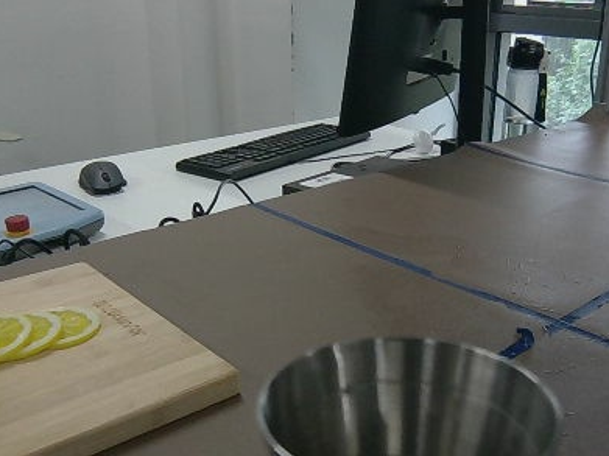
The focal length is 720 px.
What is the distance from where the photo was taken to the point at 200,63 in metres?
2.709

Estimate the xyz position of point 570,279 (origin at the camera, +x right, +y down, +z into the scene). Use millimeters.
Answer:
(236, 45, 629)

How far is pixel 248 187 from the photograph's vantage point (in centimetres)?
126.1

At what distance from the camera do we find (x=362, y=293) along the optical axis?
23.85 inches

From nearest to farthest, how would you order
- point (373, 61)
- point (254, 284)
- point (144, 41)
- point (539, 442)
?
point (539, 442)
point (254, 284)
point (373, 61)
point (144, 41)

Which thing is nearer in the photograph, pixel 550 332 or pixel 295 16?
pixel 550 332

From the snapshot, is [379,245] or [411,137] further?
[411,137]

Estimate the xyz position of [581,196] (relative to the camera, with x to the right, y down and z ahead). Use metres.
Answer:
(0.332, -0.038, 0.856)

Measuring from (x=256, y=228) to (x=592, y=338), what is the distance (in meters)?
0.363

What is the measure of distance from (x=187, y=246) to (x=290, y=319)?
18.8 cm

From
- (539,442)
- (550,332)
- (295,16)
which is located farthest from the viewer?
(295,16)

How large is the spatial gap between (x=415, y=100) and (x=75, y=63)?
1826 millimetres

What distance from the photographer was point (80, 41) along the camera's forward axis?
104.59 inches

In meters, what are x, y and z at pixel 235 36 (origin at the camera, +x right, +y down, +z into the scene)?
(-0.235, -0.660, 2.550)

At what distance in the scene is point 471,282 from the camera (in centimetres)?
62.4

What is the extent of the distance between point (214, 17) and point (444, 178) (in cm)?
185.6

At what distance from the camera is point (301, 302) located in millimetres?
591

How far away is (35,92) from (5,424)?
2.389 meters

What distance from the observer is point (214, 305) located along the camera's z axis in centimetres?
58.7

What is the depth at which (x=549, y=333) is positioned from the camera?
0.535 meters

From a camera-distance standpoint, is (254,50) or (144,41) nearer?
(254,50)

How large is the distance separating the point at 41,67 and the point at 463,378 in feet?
8.626

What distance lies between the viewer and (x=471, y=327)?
1.790ft
